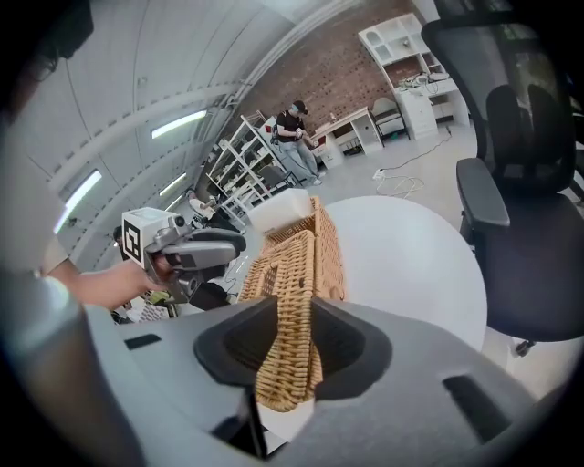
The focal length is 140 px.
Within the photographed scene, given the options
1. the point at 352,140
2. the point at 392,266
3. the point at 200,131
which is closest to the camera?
the point at 392,266

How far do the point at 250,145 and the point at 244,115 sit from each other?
100.3cm

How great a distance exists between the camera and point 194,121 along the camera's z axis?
2405 mm

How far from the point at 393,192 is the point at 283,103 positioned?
2.943m

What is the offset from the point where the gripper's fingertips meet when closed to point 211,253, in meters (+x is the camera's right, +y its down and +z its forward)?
(-0.095, -0.020, 0.044)

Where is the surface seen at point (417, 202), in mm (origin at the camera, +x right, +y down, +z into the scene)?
(1039, -207, 928)

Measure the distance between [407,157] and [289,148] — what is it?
6.117 feet

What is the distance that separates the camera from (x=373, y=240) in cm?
23.3

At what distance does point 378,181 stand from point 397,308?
5.560 ft

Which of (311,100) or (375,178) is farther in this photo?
(311,100)

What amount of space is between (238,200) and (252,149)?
5.664 ft

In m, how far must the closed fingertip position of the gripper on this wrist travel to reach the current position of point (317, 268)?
0.058

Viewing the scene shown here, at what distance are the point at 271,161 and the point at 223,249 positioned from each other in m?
3.533

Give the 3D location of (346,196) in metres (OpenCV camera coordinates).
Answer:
(0.644, -0.374, 1.637)

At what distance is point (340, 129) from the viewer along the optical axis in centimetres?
238.6

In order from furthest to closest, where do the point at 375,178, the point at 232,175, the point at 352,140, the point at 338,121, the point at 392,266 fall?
the point at 232,175, the point at 352,140, the point at 338,121, the point at 375,178, the point at 392,266

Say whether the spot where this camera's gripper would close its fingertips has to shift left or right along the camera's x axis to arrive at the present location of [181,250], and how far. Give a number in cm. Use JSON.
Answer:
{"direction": "left", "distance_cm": 13.5}

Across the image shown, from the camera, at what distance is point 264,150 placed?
2863mm

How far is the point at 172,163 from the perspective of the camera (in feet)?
10.881

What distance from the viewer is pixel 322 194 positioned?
2.063m

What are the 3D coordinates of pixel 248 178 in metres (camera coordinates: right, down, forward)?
(-1.337, -1.399, 3.761)

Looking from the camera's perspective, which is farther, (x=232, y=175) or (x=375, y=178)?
(x=232, y=175)

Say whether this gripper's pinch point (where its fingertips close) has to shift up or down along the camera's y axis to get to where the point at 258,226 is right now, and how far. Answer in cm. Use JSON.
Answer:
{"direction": "up", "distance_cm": 5.3}

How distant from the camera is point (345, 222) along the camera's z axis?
0.312 meters

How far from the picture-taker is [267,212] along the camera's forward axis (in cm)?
23.5

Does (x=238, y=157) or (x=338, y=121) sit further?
(x=238, y=157)

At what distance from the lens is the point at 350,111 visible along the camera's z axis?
209.7 cm
